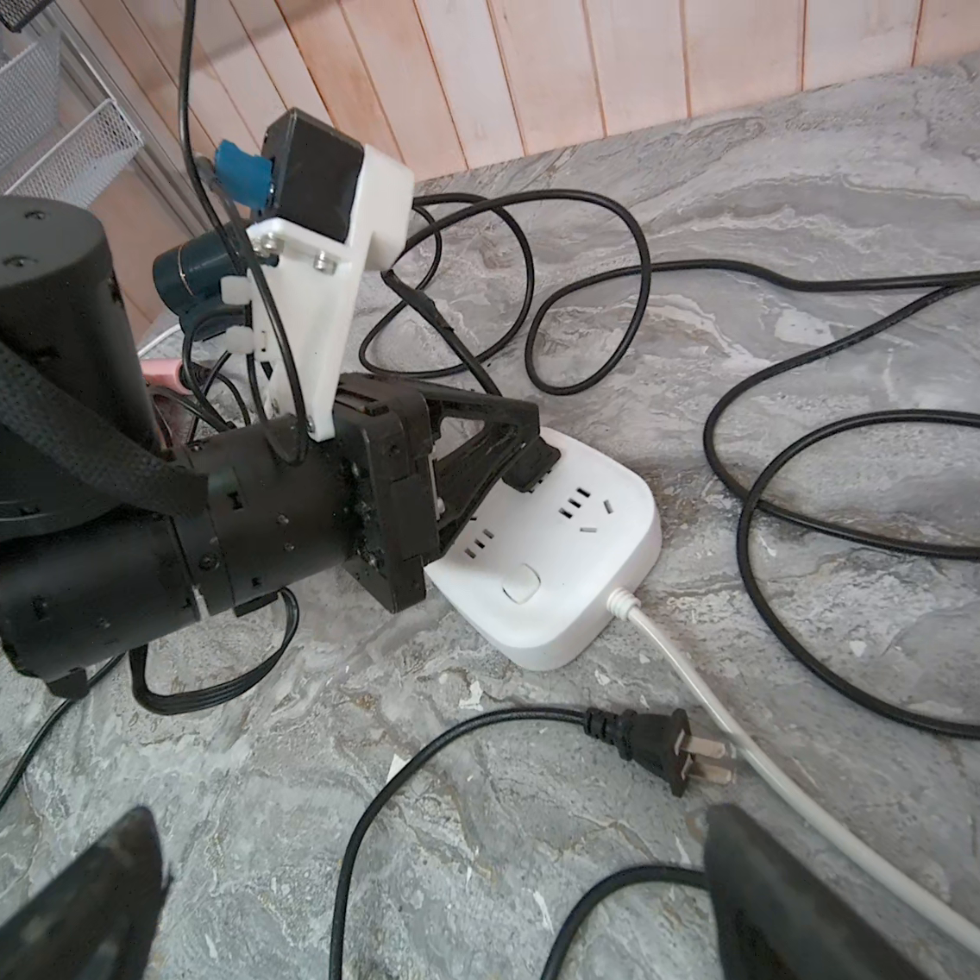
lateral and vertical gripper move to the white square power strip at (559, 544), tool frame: 5.4 cm to the right, 4.4 cm down.
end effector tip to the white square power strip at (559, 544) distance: 18.3 cm.
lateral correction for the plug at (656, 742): Right.
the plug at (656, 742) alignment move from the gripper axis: 7.9 cm to the right, 7.8 cm down.
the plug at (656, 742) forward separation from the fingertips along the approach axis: 9.2 cm.
